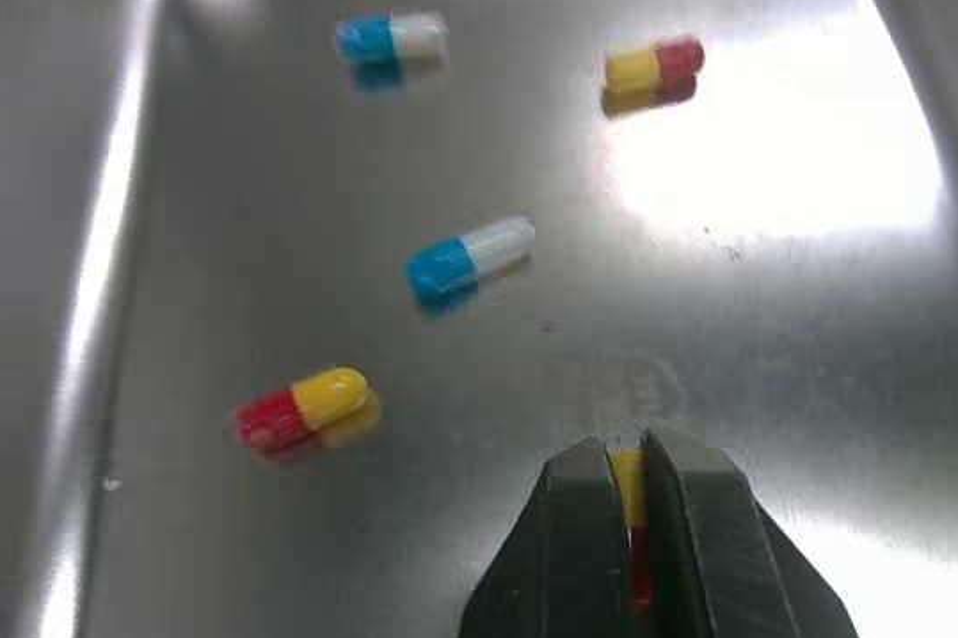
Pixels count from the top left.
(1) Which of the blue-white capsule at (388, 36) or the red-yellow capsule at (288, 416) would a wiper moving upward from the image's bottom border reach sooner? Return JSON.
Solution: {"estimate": "the red-yellow capsule"}
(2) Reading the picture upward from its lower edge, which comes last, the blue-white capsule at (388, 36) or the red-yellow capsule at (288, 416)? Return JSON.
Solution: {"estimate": "the blue-white capsule"}
